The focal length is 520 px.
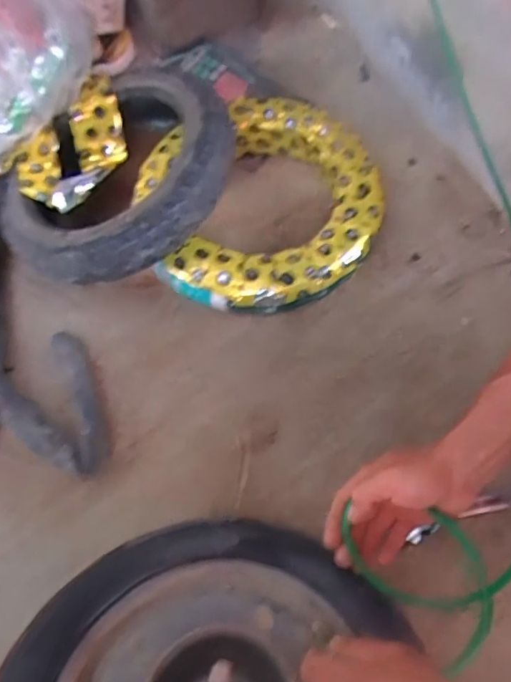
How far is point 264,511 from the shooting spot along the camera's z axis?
0.609 m

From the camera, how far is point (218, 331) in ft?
2.459

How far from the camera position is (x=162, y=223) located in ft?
2.214

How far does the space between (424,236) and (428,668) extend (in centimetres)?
59.2

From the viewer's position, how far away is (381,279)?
76.2 cm

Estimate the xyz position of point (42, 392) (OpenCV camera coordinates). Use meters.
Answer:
(-0.290, 0.070, 0.722)

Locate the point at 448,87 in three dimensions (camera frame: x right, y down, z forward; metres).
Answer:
(0.306, -0.400, 0.799)

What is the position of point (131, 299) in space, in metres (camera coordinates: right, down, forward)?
(-0.188, -0.064, 0.795)

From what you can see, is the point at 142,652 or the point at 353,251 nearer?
the point at 142,652

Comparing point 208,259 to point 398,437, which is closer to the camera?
point 398,437

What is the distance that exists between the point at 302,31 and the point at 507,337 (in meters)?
0.669

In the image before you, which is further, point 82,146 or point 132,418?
point 82,146

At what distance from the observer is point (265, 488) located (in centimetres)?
62.6

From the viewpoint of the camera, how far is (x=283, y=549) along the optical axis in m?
0.534

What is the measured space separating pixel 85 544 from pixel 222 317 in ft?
1.121

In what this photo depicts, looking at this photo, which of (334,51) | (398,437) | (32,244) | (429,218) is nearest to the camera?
(398,437)

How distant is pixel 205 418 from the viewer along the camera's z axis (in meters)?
0.688

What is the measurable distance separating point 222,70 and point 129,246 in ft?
1.699

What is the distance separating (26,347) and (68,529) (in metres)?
0.271

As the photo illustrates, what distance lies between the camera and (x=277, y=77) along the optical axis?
0.988 metres

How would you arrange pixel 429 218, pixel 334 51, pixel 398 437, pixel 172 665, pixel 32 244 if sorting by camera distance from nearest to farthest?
pixel 172 665 < pixel 398 437 < pixel 32 244 < pixel 429 218 < pixel 334 51

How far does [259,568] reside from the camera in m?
0.521

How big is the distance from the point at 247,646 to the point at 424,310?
489mm
